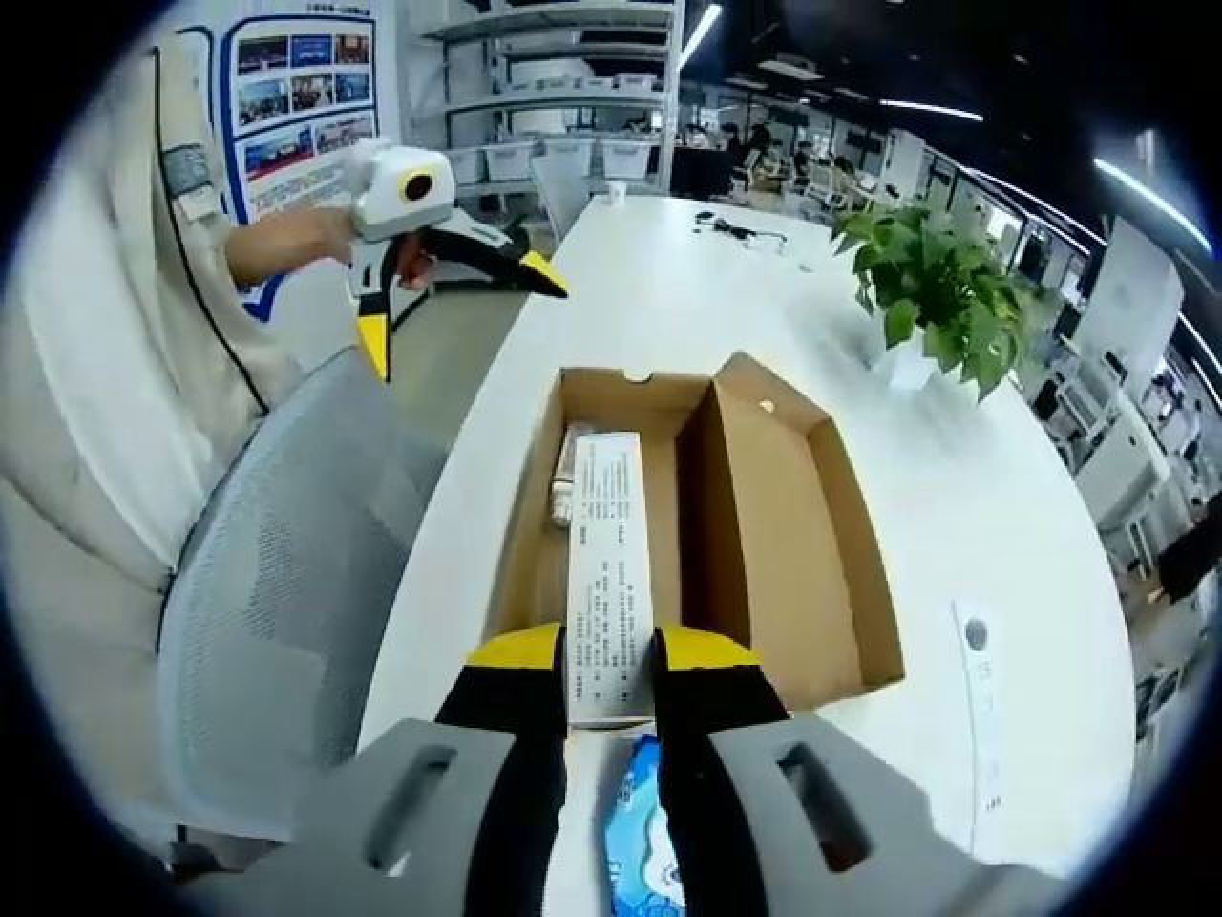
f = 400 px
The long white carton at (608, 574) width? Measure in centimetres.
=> 2.7 centimetres
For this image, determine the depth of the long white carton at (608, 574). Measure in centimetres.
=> 13.1 centimetres
